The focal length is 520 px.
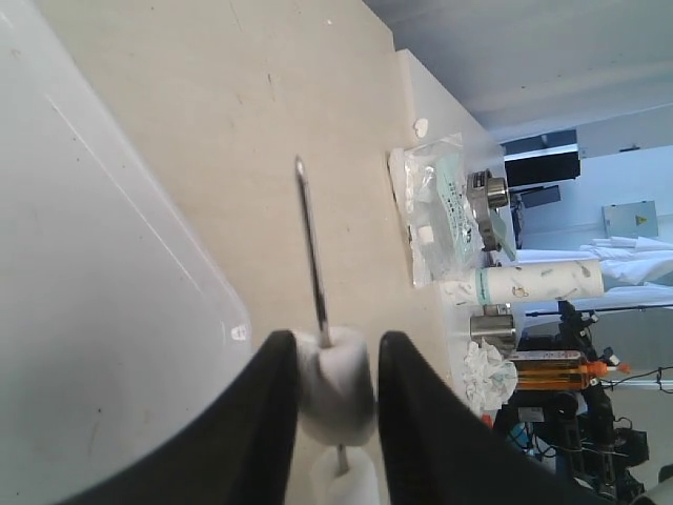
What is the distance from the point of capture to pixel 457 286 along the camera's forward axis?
0.916m

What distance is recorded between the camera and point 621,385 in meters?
1.713

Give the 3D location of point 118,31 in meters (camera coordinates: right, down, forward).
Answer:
(-0.122, -0.111, 0.294)

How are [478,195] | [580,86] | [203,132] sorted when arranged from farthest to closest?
[580,86] → [478,195] → [203,132]

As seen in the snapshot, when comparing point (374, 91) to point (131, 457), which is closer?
point (131, 457)

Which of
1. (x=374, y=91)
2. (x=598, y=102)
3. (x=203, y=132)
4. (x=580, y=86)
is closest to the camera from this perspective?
(x=203, y=132)

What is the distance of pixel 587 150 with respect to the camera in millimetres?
4909

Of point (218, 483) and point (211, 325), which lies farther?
point (211, 325)

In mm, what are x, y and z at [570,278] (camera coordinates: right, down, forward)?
(389, 82, 860)

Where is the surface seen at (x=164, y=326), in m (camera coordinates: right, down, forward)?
(-0.093, 0.053, 0.284)

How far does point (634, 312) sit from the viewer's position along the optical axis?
15.115ft

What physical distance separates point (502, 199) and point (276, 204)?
0.957m

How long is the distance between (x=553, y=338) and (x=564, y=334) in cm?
4.2

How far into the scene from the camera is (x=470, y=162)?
4.401ft

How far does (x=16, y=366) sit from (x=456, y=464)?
201 millimetres

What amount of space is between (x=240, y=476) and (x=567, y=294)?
0.901 meters

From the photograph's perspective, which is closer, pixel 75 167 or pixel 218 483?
pixel 218 483

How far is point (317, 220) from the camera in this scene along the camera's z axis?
0.493 m

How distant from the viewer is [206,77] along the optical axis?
36.5cm

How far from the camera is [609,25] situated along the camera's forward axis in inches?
43.32

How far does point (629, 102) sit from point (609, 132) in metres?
3.517

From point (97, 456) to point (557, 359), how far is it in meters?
1.223

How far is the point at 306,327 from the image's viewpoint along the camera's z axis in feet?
1.447
